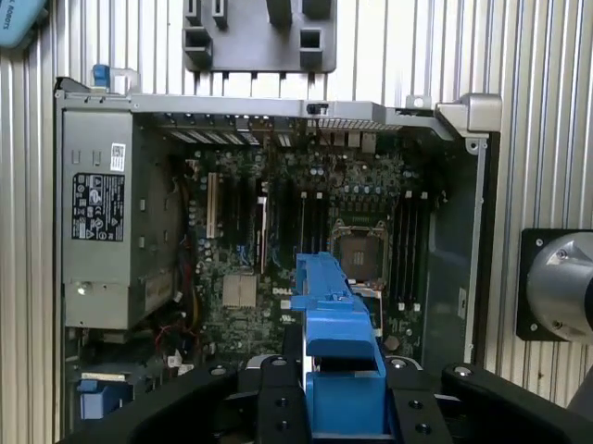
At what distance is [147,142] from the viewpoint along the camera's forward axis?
378 mm

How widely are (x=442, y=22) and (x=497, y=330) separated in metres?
0.444

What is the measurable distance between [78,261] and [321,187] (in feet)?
0.967

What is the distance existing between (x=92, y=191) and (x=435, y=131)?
1.104ft

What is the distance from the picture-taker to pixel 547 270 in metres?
0.492

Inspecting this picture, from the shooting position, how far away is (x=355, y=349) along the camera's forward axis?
0.107m

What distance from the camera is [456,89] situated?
0.501 metres

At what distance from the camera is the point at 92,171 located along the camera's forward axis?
13.70 inches

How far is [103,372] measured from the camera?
1.220 feet

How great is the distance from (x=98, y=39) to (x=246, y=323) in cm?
44.1

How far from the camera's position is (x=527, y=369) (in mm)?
535

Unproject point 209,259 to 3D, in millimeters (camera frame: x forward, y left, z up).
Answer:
(501, 117, -44)

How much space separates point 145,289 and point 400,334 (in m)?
0.339

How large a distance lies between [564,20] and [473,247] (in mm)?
383

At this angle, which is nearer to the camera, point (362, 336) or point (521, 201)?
point (362, 336)

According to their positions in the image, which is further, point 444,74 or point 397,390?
point 444,74

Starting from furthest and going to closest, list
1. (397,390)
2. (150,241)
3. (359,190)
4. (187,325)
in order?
(359,190) → (187,325) → (150,241) → (397,390)

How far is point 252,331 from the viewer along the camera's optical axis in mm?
509

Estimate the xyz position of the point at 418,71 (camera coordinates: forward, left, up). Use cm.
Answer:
(50.1, -16.8, 21.4)

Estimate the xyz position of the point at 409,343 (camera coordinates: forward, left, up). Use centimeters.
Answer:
(51.0, -15.8, -16.3)

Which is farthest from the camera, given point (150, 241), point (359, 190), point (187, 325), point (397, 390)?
point (359, 190)

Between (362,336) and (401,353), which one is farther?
(401,353)

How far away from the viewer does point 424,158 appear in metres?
0.491
